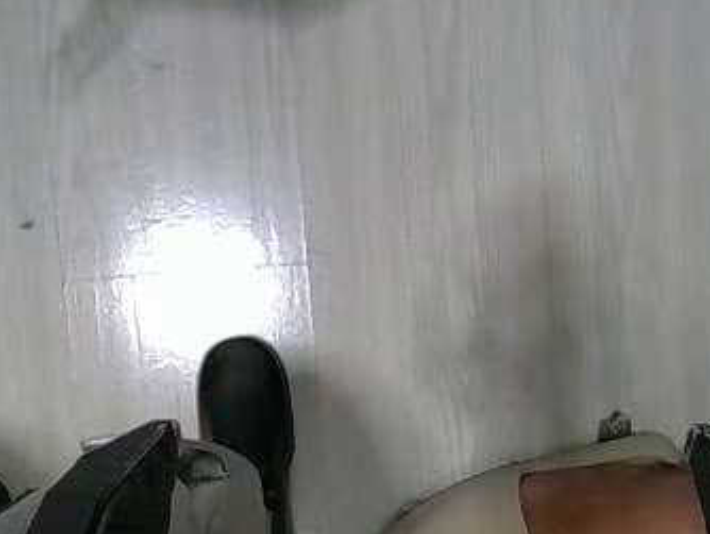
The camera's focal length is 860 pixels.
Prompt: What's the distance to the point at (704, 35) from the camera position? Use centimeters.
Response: About 68.7cm

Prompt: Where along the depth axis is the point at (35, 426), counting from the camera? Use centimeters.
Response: About 65.1cm

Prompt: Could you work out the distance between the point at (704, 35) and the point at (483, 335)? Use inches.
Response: About 11.5in

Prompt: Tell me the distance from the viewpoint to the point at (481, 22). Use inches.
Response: About 26.5in

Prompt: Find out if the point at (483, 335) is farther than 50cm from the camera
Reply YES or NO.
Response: YES

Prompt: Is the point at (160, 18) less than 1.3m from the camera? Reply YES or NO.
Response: YES

